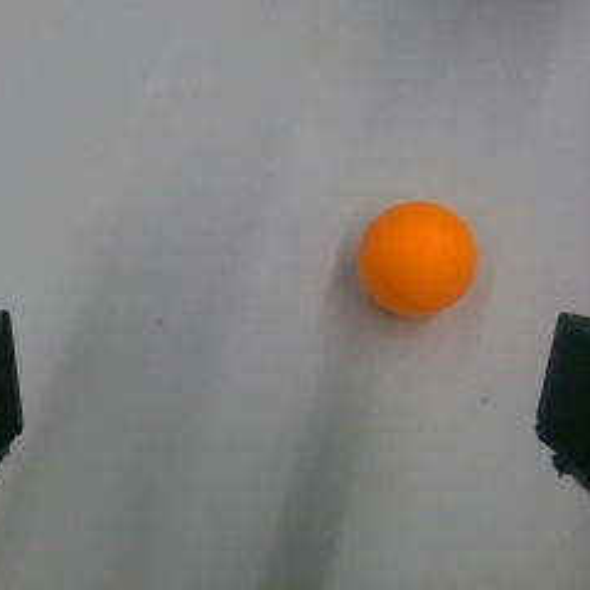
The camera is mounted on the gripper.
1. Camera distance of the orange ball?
17.3 cm
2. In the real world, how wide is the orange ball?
3.9 cm
